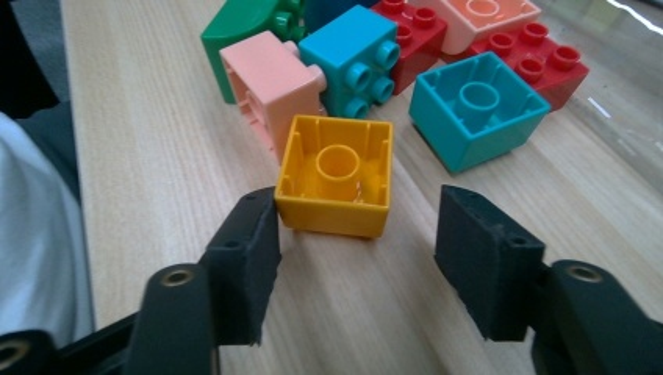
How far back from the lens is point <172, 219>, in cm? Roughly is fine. 12 centimetres
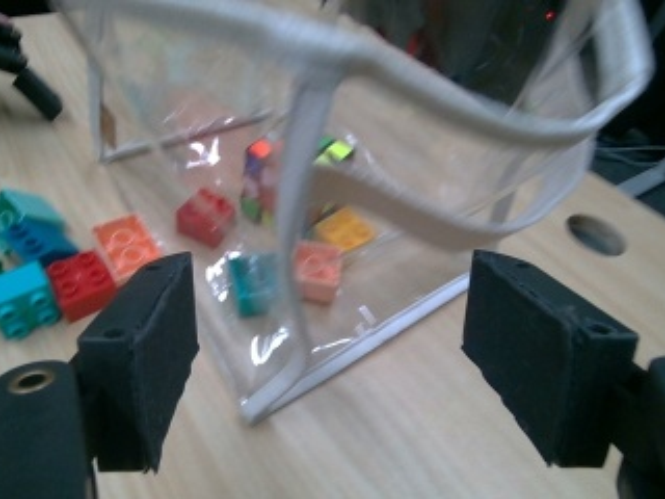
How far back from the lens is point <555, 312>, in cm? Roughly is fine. 8 centimetres
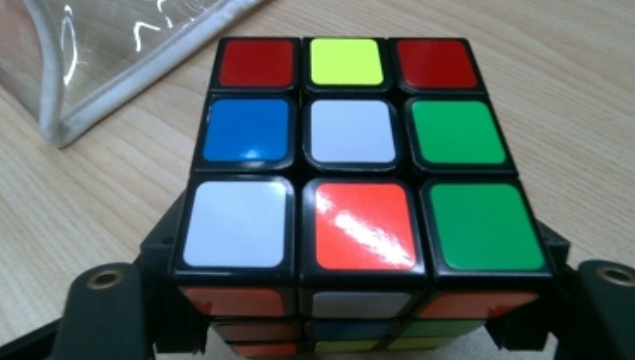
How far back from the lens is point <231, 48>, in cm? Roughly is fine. 8 centimetres
